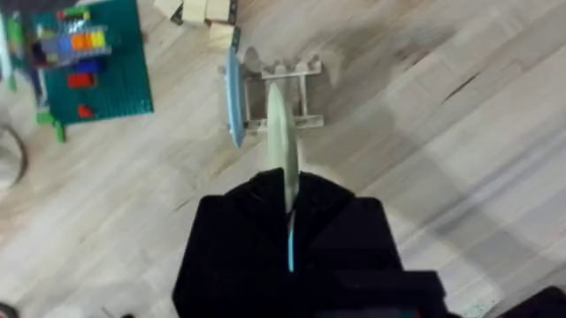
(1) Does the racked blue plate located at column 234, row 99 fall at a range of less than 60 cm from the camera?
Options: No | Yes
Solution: Yes
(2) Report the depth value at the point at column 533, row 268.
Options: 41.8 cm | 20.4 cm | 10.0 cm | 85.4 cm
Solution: 41.8 cm
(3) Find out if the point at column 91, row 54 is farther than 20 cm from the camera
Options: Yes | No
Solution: Yes
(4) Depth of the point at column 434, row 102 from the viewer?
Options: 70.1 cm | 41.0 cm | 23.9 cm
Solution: 41.0 cm
